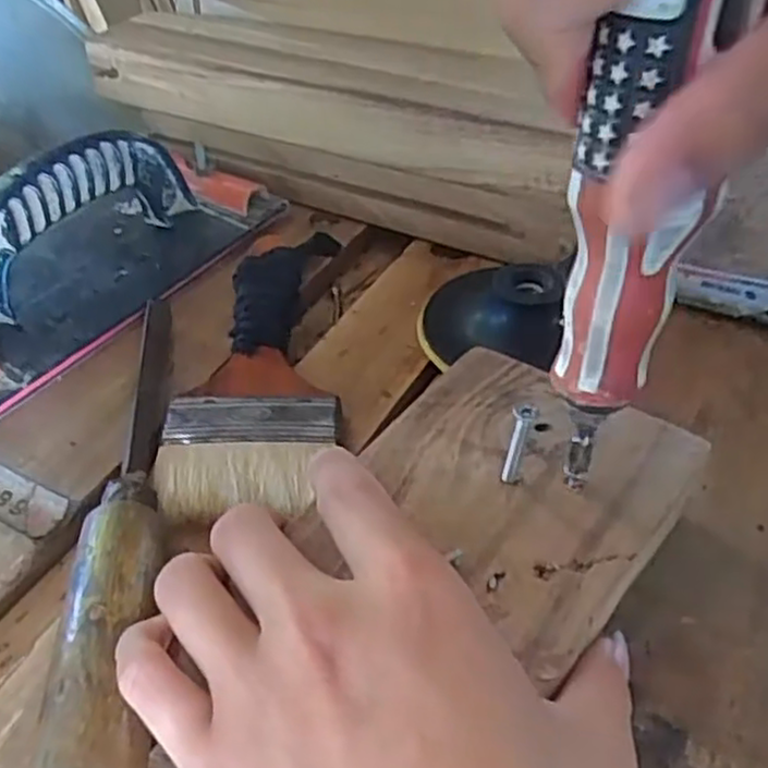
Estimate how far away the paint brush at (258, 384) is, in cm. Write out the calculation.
Edge pixels: (281, 246), (281, 519)
Actual span across the line of sight ~ 12.4 cm
Apparent span = 519 - 246 = 273 px
Focal length ~ 770 px
Distance = focal length * actual span / apparent span = 770 * 12.4 / 273 = 35.0 cm
